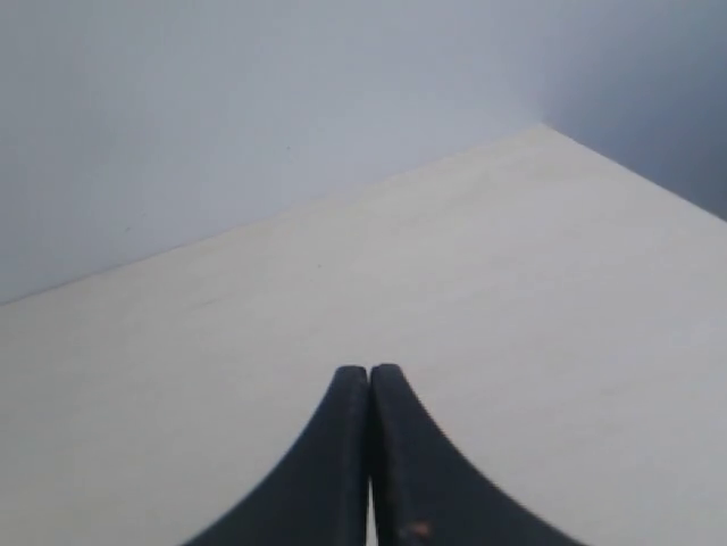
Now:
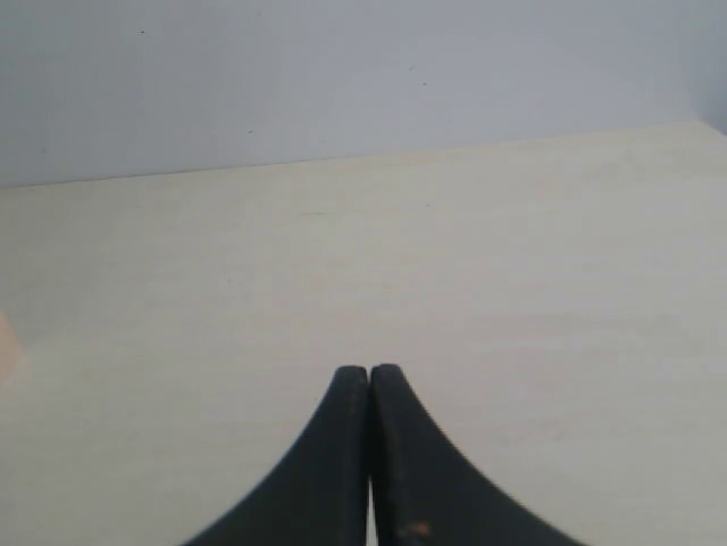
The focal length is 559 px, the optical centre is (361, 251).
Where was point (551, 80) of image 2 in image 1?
[403, 118]
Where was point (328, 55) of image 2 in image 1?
[186, 141]
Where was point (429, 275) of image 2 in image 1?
[331, 346]
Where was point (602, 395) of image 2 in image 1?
[498, 434]
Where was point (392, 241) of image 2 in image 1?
[290, 317]
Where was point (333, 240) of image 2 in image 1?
[233, 330]
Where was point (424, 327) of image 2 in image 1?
hidden
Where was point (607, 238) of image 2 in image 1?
[480, 266]
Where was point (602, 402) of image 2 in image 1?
[499, 441]
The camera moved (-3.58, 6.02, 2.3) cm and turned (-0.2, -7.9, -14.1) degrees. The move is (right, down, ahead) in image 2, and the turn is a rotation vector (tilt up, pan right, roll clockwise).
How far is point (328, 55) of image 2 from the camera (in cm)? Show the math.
Match in image 1: (186, 141)
Lens distortion: small
Without the rotation = (186, 141) rotated by (0.2, 7.9, 14.1) degrees = (298, 113)
Disparity in y = 113 − 55 = 58 px
Pixels from centre = 113 − 251 = -138 px
Depth = (focal length × move down − pixels from centre × move ahead) ÷ disparity = (559 × 6.02 − (-138) × 2.3) ÷ 58 = (3365.18 − (-317.4)) ÷ 58 = 3682.58 ÷ 58 = 63.5 cm
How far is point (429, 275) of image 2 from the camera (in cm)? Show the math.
Match in image 1: (331, 346)
Lens distortion: small
Without the rotation = (331, 346) rotated by (0.2, 7.9, 14.1) degrees = (385, 343)
Disparity in y = 343 − 275 = 68 px
Pixels from centre = 343 − 251 = 92 px
Depth = (focal length × move down − pixels from centre × move ahead) ÷ disparity = (559 × 6.02 − 92 × 2.3) ÷ 68 = (3365.18 − 211.6) ÷ 68 = 3153.58 ÷ 68 = 46.4 cm
